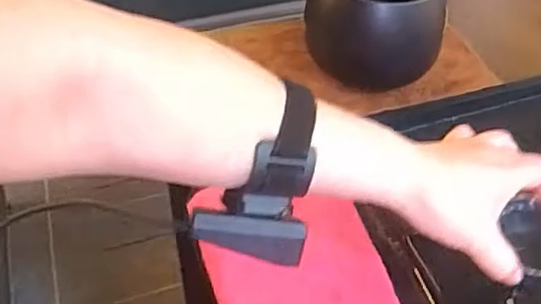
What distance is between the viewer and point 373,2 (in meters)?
0.567

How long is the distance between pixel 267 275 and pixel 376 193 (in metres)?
0.157

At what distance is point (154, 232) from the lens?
118.5 cm

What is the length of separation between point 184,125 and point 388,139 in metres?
0.130

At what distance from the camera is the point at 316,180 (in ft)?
1.204

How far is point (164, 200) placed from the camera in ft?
4.095

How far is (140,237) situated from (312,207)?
27.88 inches

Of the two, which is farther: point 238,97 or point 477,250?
point 477,250

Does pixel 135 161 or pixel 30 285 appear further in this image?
pixel 30 285

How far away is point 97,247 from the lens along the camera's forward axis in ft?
3.821

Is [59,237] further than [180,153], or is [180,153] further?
[59,237]

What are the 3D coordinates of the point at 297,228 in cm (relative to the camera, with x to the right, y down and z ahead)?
(1.7, 4.6, 38.3)

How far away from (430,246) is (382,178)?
0.185m

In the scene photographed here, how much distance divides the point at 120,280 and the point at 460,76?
0.707m

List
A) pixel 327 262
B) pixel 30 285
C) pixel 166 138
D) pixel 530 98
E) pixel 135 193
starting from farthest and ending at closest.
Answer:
pixel 135 193
pixel 30 285
pixel 530 98
pixel 327 262
pixel 166 138

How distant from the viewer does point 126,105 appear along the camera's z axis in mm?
306

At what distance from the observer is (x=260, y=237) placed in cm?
38.2

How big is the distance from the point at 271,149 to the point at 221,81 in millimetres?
48

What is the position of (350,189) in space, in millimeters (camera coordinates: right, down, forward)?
(49, 23, 380)

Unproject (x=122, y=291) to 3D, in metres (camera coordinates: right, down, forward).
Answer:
(-0.244, 0.233, 1.105)

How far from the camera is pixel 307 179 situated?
35.7cm

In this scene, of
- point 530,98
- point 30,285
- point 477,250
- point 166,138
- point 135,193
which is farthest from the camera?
point 135,193

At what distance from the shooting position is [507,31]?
0.764 meters
